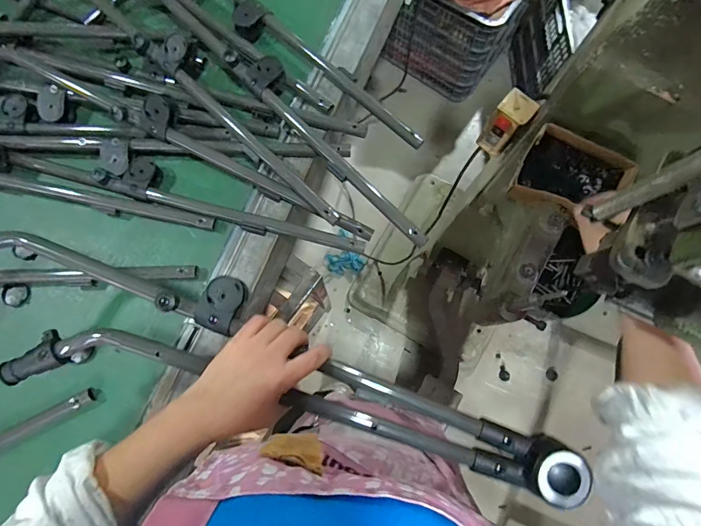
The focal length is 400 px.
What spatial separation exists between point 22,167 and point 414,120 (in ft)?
4.111

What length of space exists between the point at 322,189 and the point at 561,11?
38.44 inches

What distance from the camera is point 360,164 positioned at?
1.546 m

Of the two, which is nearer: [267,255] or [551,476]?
[551,476]

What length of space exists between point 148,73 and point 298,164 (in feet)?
0.957

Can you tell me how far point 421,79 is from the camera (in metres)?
1.579

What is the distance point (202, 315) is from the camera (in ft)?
1.360

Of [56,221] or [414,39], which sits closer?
[56,221]

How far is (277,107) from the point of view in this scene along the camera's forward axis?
1.918 feet

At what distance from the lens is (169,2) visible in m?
0.614

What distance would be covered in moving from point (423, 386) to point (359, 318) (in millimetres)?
327

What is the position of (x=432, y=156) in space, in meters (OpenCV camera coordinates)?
(0.316, -0.409, 1.533)

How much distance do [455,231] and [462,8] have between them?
0.690m

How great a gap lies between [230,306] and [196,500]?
20.3cm

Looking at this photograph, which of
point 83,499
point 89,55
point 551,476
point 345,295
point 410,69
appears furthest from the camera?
point 410,69

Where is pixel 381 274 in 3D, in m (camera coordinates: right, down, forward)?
(0.104, 0.038, 1.349)

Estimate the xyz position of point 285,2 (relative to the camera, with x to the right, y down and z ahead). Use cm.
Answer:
(-11.5, -45.5, 69.4)

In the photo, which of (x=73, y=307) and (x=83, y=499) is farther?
(x=73, y=307)

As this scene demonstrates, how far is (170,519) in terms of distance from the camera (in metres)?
0.232

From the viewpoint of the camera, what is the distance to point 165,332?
0.547 m

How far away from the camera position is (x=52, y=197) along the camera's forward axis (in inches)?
23.84

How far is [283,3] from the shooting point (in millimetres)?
693

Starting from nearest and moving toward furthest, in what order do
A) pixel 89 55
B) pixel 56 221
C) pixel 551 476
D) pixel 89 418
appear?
pixel 551 476
pixel 89 418
pixel 56 221
pixel 89 55
